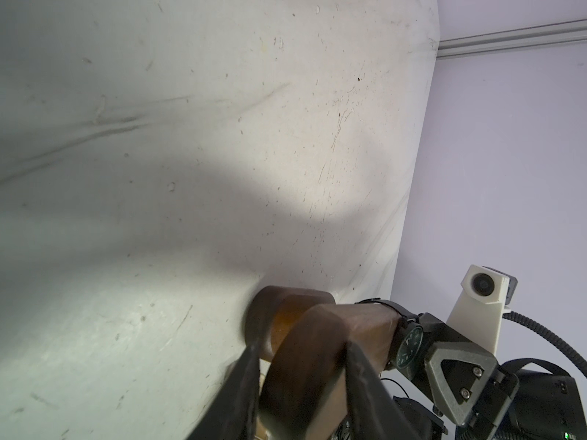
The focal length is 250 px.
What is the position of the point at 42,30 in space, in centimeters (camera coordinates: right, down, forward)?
(-7.5, -5.4, 7.7)

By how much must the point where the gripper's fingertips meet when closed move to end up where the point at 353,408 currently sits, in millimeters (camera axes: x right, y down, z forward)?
(13, 3, -23)

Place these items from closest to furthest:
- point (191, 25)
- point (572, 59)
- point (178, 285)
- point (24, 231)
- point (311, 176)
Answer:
1. point (24, 231)
2. point (191, 25)
3. point (178, 285)
4. point (311, 176)
5. point (572, 59)

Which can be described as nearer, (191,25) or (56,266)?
(56,266)

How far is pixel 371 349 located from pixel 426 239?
2.064 ft

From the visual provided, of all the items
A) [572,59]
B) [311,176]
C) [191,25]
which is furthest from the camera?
[572,59]

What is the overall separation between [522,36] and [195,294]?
83.6 centimetres

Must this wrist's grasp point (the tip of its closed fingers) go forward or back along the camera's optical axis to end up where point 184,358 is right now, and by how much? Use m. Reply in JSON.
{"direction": "forward", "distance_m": 0.048}

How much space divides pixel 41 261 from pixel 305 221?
0.548 feet

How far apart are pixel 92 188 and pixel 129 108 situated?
0.032 metres

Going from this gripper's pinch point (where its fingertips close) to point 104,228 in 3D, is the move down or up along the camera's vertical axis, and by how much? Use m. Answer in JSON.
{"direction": "up", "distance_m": 0.046}

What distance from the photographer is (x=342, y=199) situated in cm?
28.3

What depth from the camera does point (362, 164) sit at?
31.5cm

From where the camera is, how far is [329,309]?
0.109 m

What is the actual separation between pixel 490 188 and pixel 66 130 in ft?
2.503

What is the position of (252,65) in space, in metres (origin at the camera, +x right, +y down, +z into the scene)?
(-0.023, -0.083, 0.142)

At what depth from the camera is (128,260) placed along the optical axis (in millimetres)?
110

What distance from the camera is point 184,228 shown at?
0.128 metres

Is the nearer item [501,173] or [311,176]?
[311,176]

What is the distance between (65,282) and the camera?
9.4 centimetres

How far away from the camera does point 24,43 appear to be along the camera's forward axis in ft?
0.247

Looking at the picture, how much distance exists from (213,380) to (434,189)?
0.687 m

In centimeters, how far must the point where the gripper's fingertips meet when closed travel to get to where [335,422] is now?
3.4

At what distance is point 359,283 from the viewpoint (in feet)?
1.308

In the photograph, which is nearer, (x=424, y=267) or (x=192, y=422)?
(x=192, y=422)

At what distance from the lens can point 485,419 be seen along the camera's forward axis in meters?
0.214

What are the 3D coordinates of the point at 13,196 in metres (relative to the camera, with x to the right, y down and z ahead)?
(-0.085, -0.007, 0.080)
